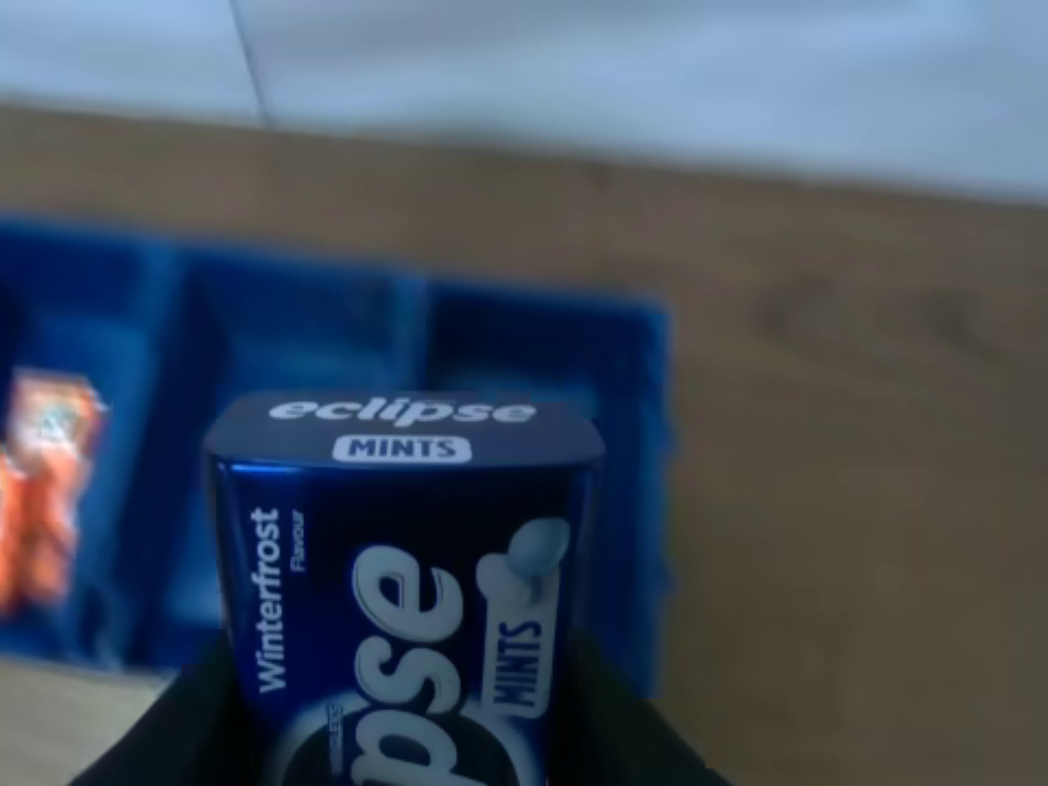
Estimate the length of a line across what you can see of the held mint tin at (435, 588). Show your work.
True span ≈ 3.4 cm
Edge pixels: (223, 588), (575, 588)
Apparent span = 575 - 223 = 352 px
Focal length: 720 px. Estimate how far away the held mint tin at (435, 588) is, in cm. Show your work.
Distance from the camera = focal length * true span / apparent span = 720 * 3.4 / 352 = 7.0 cm
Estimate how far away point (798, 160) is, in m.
0.38
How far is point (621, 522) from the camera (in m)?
0.27
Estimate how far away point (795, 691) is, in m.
0.31
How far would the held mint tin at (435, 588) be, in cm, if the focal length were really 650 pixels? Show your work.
Distance from the camera = focal length * true span / apparent span = 650 * 3.4 / 352 = 6.3 cm
